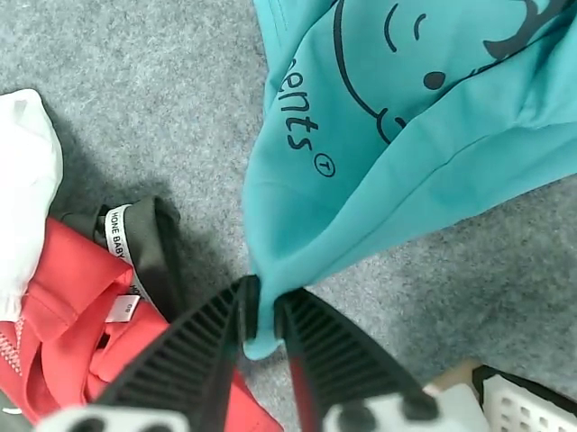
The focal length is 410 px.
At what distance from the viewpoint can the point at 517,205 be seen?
0.199m

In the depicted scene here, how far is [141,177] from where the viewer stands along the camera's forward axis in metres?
0.227

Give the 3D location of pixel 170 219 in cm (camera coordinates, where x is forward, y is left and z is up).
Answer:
(21.8, 5.8, -0.3)

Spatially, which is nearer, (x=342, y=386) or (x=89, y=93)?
(x=342, y=386)

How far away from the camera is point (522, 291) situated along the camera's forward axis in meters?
0.206

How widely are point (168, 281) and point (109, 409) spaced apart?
126mm

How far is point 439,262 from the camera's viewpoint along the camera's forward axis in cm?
20.8

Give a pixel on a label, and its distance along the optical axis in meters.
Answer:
(123, 309), 0.181 meters

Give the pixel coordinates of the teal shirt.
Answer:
[415,162]

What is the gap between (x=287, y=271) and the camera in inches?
5.16

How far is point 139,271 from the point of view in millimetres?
195

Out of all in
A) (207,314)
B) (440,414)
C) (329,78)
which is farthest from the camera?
(329,78)

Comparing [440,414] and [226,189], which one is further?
[226,189]

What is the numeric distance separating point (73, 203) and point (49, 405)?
0.347 feet

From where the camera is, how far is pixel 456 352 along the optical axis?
215mm

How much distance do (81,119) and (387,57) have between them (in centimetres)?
15.9

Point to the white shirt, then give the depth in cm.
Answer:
[22,180], 19.4 cm

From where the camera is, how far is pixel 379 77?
0.560ft

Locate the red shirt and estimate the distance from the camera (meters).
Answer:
[73,361], 0.173 meters

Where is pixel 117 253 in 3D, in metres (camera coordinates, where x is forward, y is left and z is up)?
(0.192, 0.076, -0.019)

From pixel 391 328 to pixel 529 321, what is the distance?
6.8 cm
